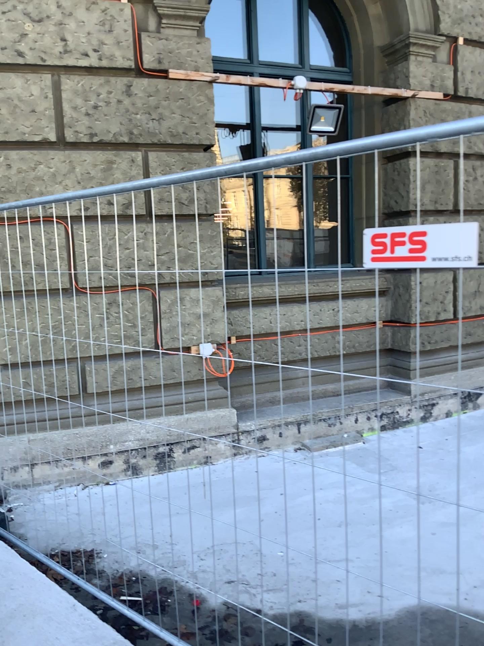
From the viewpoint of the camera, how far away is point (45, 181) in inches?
146

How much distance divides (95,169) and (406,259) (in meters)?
3.02

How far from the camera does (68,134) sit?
3.74 m

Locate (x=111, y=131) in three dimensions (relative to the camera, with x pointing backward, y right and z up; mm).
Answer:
(-3809, -930, 1319)

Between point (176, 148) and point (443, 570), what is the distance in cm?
320

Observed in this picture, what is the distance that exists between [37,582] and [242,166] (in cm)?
209

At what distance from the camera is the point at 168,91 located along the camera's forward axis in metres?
3.86

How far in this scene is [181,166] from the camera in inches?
156

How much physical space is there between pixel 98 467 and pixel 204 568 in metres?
1.34

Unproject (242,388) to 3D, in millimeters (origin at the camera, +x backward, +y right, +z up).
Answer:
(-4594, 9, -626)

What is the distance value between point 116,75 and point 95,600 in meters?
3.30

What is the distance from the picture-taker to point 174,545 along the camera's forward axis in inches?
123

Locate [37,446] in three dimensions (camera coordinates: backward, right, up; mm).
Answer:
(-3811, -1453, -934)

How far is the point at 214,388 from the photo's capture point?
4.26m

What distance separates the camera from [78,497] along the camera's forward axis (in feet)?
11.6

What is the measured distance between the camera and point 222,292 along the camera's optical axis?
2.58 m

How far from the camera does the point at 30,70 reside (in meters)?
3.63
